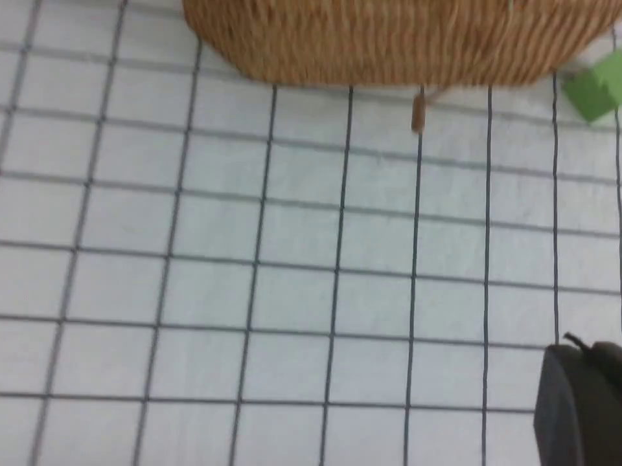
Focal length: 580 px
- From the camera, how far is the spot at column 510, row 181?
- 377 mm
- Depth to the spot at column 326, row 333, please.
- 338 mm
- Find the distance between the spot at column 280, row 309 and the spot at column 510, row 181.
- 173 mm
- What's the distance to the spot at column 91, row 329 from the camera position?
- 321 mm
